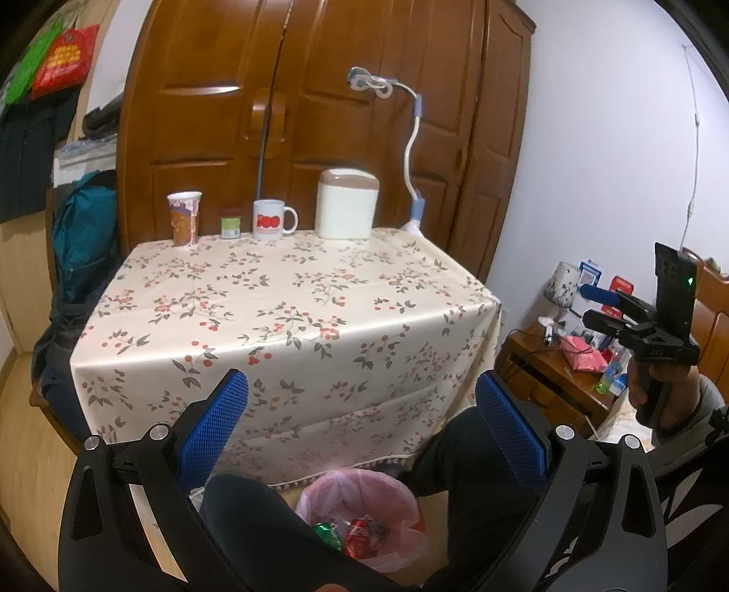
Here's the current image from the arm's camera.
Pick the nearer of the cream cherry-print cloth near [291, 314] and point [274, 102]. The cream cherry-print cloth near [291, 314]
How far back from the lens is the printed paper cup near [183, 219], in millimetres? 584 mm
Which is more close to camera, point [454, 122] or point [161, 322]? Point [161, 322]
